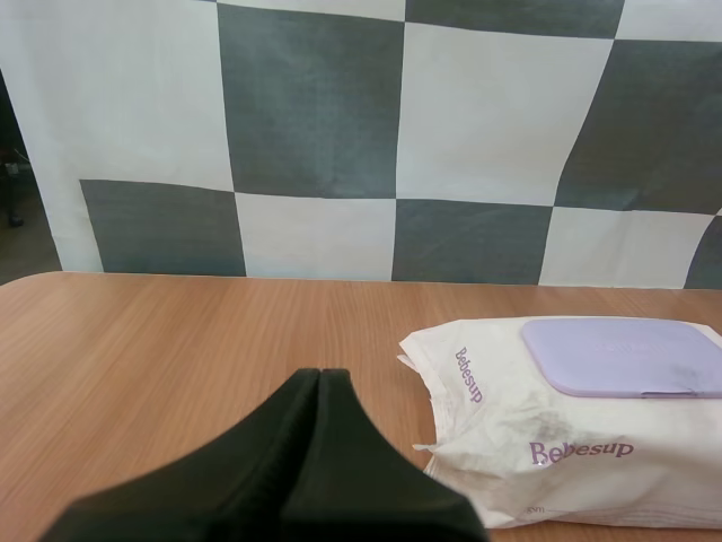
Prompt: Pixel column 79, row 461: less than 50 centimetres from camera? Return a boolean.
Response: True

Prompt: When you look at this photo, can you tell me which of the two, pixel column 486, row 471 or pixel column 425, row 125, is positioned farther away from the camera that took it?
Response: Pixel column 425, row 125.

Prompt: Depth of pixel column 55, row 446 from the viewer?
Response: 27.2 centimetres.

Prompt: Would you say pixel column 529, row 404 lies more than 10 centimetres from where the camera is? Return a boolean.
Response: True

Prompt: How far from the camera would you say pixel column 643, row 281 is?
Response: 46.0 centimetres.

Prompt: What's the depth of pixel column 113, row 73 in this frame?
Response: 36.3 centimetres.

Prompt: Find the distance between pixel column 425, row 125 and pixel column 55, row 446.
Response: 36.0 centimetres.

